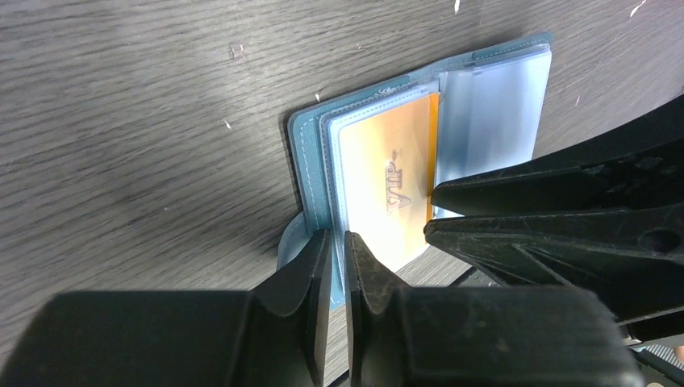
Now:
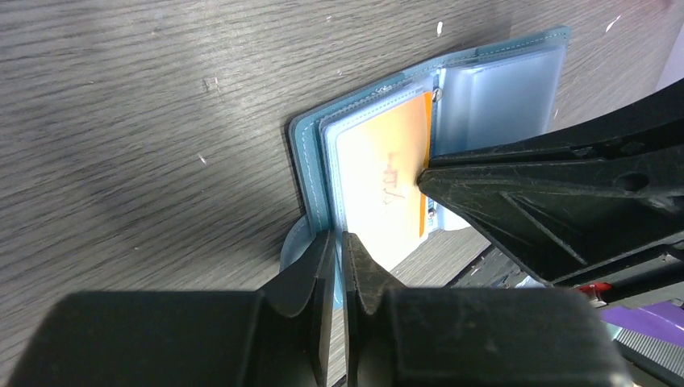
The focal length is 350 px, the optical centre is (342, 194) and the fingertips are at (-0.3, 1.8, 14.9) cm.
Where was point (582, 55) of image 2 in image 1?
[605, 40]
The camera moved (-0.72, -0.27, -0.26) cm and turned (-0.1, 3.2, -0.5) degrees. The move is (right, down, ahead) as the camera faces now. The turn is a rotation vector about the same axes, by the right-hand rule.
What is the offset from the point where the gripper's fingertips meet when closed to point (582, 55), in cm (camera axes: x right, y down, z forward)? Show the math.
Match in image 1: (605, 40)
Lens distortion: small
With the camera's turn undone = (605, 40) rotated by (0.1, -3.2, 0.5) degrees = (577, 47)
Shift in y = 47 - 55 = -8 px, too small to triangulate
Estimated depth ≈ 27.0 cm
Right of the camera ≈ 18.9 cm
Down from the camera ≈ -10.9 cm
Offset = (right, down, depth) - fingertips = (18.9, -10.9, 27.0) - (-0.3, 1.8, 14.9) = (19.2, -12.7, 12.1) cm
Would closing now pinch that exact spot? no
